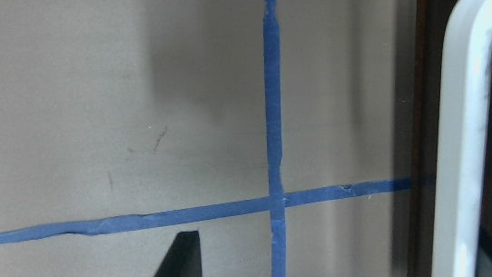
Should you shift left or right to be lined up with the white bent handle?
=> Right, that's it.
How far off is the white bent handle from whoever took this picture (cm)?
=> Close to 13.7cm.
